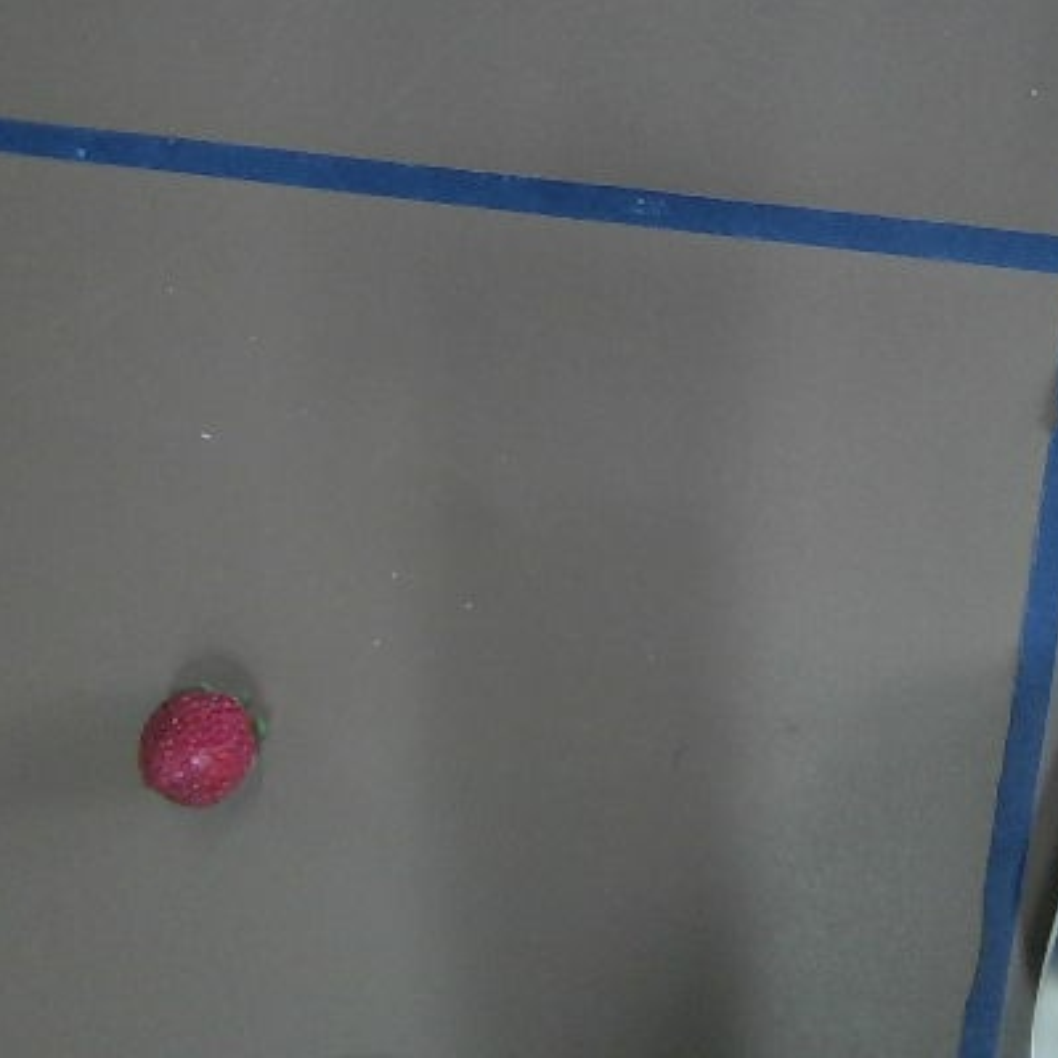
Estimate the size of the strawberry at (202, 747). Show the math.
Real size ≈ 3.0 cm
Edge pixels: (150, 722), (247, 770)
Size in the image = √((247 − 150)² + (770 − 722)²) = 108 px
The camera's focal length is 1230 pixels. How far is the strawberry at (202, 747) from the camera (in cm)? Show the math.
Distance = focal length × real size / size in the image = 1230 × 3.0 / 108 = 34.2 cm
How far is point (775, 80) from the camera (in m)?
0.330
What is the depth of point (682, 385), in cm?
33.8
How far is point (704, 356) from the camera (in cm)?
33.7
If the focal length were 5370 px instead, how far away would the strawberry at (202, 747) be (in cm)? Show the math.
Distance = focal length × real size / size in the image = 5370 × 3.0 / 108 = 149.2 cm
